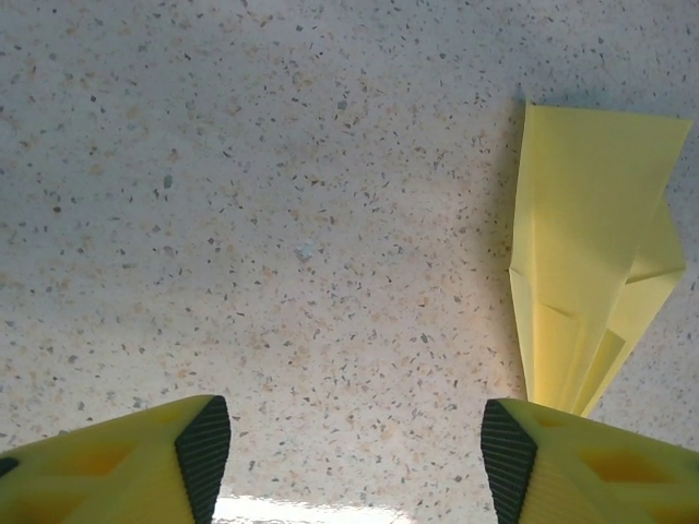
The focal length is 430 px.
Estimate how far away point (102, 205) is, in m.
0.166
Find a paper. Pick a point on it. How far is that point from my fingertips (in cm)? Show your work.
Where the fingertips would meet: pixel (355, 417), depth ≈ 9.3 cm
Paper: pixel (597, 261), depth ≈ 21.2 cm
Ahead = object depth − fingertip depth = 21.2 − 9.3 = 11.9 cm
Right of the fingertips ≈ 12.3 cm
Down from the fingertips ≈ -3.4 cm
Distance = √(ahead² + right² + down²) = √(11.9² + 12.3² + (-3.4)²) = 17.4 cm
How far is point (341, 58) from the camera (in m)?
0.199
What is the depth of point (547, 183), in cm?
21.8
